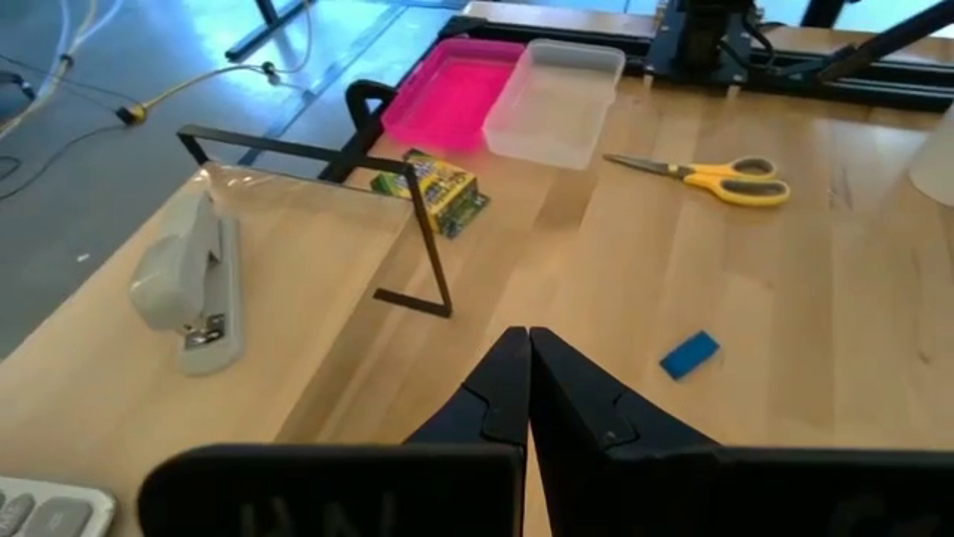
Relative to the jaws, the side-to-side position of the eraser at <689, 355> is 0.164 m to the right.
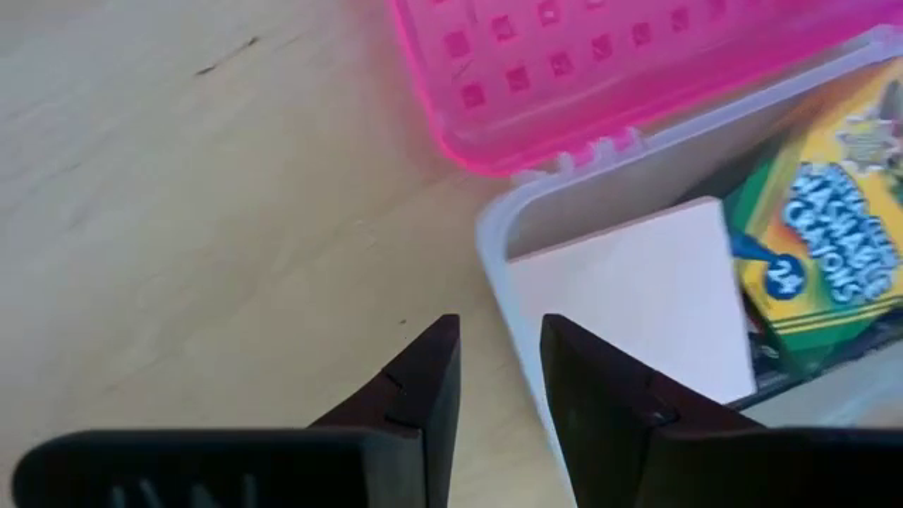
Relative to the jaws, the side-to-side position of the glossy printed-card crayon box at <826, 233> is 0.115 m to the right.
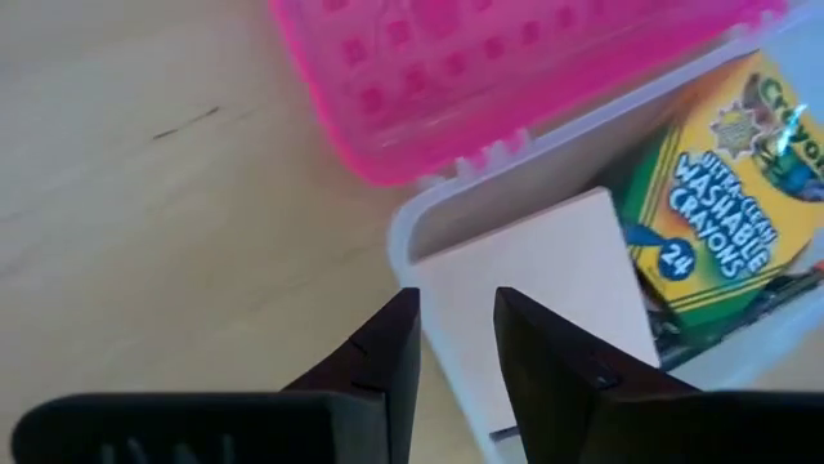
Relative to the jaws, the side-to-side position of the yellow-green crayon box at <721, 193> is 0.107 m to the right.
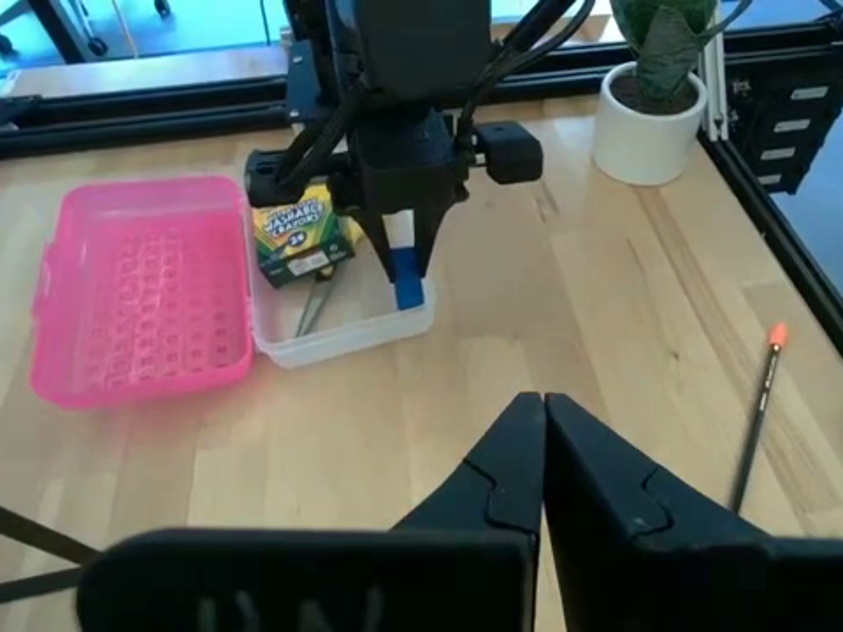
Relative to the jaws, the side-to-side position of the crayon box at <299, 237> is 0.164 m to the left.
